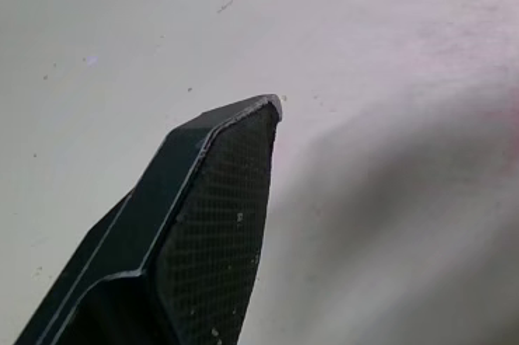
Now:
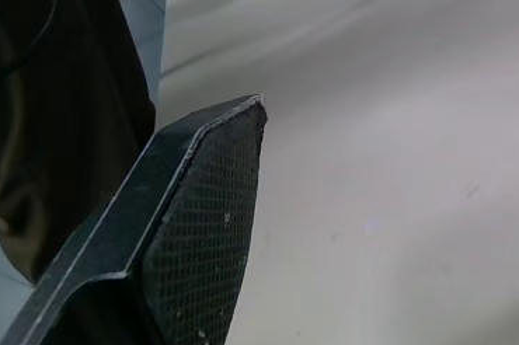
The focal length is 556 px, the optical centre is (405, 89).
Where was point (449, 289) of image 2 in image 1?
[196, 113]
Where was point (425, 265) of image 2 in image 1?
[169, 92]
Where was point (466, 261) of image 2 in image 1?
[219, 80]
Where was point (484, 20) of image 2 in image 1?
out of view
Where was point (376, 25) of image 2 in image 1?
out of view
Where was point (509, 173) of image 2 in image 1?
out of view
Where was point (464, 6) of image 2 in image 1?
out of view
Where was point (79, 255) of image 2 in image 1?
on the gripper
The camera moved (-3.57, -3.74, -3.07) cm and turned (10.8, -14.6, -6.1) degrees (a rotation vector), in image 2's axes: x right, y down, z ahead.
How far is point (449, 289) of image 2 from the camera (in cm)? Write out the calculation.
Match in image 1: (196, 113)
Lens distortion: small
Without the rotation = (196, 113) rotated by (-10.8, 14.6, 6.1) degrees = (337, 201)
Parallax in x = 337 - 449 = -112 px
Pixels from centre = 337 - 405 = -68 px
Depth = (focal length · move right - pixels from centre · move ahead) / parallax = (556 · (-3.57) - (-68) · (-3.07)) / (-112) = (-1984.92 - 208.76) / (-112) = -2193.68 / (-112) = 19.6 cm
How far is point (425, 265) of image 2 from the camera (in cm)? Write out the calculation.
Match in image 1: (169, 92)
Lens distortion: small
Without the rotation = (169, 92) rotated by (-10.8, 14.6, 6.1) degrees = (316, 178)
Parallax in x = 316 - 425 = -109 px
Pixels from centre = 316 - 405 = -89 px
Depth = (focal length · move right - pixels from centre · move ahead) / parallax = (556 · (-3.57) - (-89) · (-3.07)) / (-109) = (-1984.92 - 273.23) / (-109) = -2258.15 / (-109) = 20.7 cm
